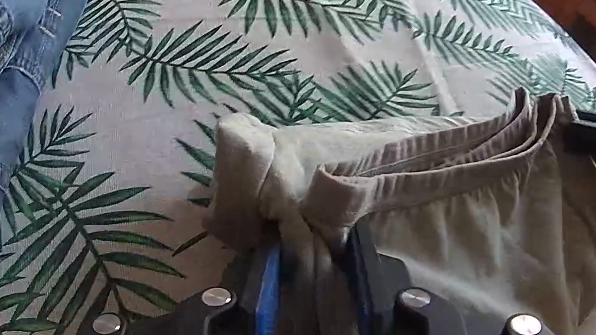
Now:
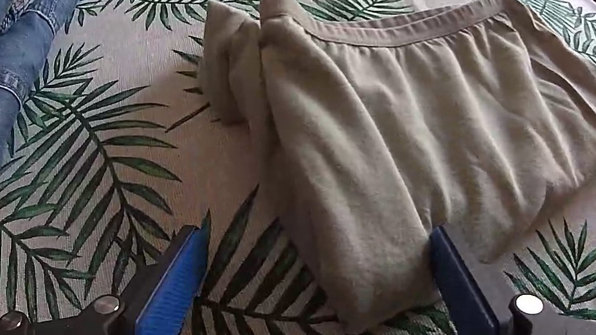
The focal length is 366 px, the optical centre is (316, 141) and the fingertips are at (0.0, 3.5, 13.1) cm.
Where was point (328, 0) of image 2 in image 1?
[349, 83]
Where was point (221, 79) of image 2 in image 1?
[236, 213]
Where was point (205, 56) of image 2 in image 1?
[215, 176]
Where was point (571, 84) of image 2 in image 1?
[592, 219]
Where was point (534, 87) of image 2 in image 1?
[560, 231]
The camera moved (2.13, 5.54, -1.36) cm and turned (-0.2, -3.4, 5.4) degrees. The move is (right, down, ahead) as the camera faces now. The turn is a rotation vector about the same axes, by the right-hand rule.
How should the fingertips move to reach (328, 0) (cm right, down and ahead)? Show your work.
Match in image 1: (349, 83)
Lens distortion: too large to triangulate
Depth by eye: about 22.9 cm
Right of the camera: about 0.7 cm
Down from the camera: about -9.3 cm
From the fingertips = (right, down, depth) - fingertips = (0.7, -9.3, 22.9) - (0.0, 3.5, 13.1) = (0.7, -12.8, 9.8) cm
Between the fingers? no
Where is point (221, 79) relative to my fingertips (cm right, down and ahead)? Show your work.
Match in image 1: (236, 213)
Lens distortion: small
With the camera's turn undone = (236, 213) rotated by (0.2, 3.4, -5.4) degrees = (265, 217)
Shift in y = 217 - 79 = 138 px
Pixels from centre = 217 - 141 = 76 px
Depth = (focal length * move down - pixels from centre * move ahead) / shift = (366 * 5.54 - 76 * (-1.36)) / 138 = (2027.64 - (-103.36)) / 138 = 2131 / 138 = 15.4 cm
Right of the camera = (x - centre x) * depth / focal length = (221 - 316) * 15.4 / 366 = -4.0 cm
Down from the camera = (y - centre y) * depth / focal length = (79 - 141) * 15.4 / 366 = -2.6 cm
From the fingertips = (right, down, depth) - fingertips = (-4.0, -2.6, 15.4) - (0.0, 3.5, 13.1) = (-4.0, -6.1, 2.3) cm
Between the fingers? no
